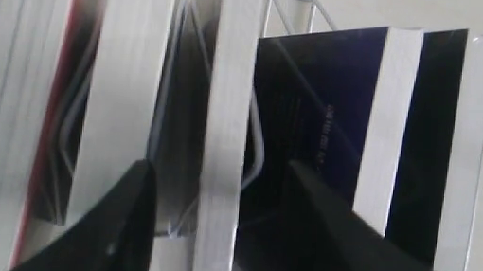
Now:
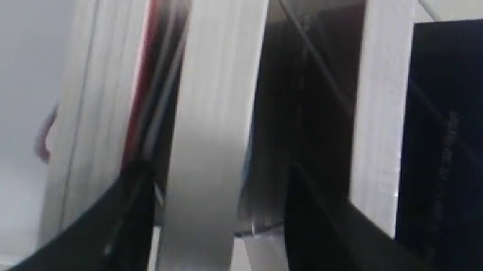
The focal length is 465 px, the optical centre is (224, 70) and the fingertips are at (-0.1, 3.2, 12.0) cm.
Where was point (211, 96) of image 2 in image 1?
[121, 82]
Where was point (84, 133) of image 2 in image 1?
[5, 112]
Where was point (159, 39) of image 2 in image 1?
[80, 34]
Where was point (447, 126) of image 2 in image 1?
[325, 117]
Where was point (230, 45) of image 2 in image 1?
[140, 38]
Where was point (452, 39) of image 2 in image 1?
[328, 45]
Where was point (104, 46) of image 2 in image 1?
[28, 35]
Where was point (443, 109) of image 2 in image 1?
[323, 103]
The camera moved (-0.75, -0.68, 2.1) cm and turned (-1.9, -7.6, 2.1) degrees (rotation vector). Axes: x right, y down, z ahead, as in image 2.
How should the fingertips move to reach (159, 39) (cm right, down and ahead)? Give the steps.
In image 1: (80, 34)
Lens distortion: small
With the camera's turn undone = (80, 34) rotated by (1.9, 7.6, -2.1) degrees = (144, 24)
Disparity in x = 144 - 159 = -15 px
Pixels from centre = 144 - 224 = -80 px
Depth = (focal length × move right - pixels from centre × move ahead) / disparity = (465 × (-0.75) - (-80) × 2.1) / (-15) = (-348.75 - (-168)) / (-15) = -180.75 / (-15) = 12.1 cm
Right of the camera = (x - centre x) × depth / focal length = (159 - 224) × 12.1 / 465 = -1.7 cm
Down from the camera = (y - centre y) × depth / focal length = (39 - 70) × 12.1 / 465 = -0.8 cm
From the fingertips = (right, down, depth) - fingertips = (-1.7, -0.8, 12.1) - (-0.1, 3.2, 12.0) = (-1.6, -4.0, 0.1) cm
Would the fingertips close on that exact spot? no
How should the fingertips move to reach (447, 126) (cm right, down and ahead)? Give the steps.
In image 1: (325, 117)
Lens distortion: small
With the camera's turn undone = (325, 117) rotated by (1.9, 7.6, -2.1) degrees = (393, 98)
Disparity in x = 393 - 447 = -54 px
Pixels from centre = 393 - 224 = 169 px
Depth = (focal length × move right - pixels from centre × move ahead) / disparity = (465 × (-0.75) - 169 × 2.1) / (-54) = (-348.75 - 354.9) / (-54) = -703.65 / (-54) = 13.0 cm
Right of the camera = (x - centre x) × depth / focal length = (447 - 224) × 13.0 / 465 = 6.2 cm
Down from the camera = (y - centre y) × depth / focal length = (126 - 70) × 13.0 / 465 = 1.6 cm
From the fingertips = (right, down, depth) - fingertips = (6.2, 1.6, 13.0) - (-0.1, 3.2, 12.0) = (6.3, -1.6, 1.0) cm
Would the fingertips close on that exact spot? no
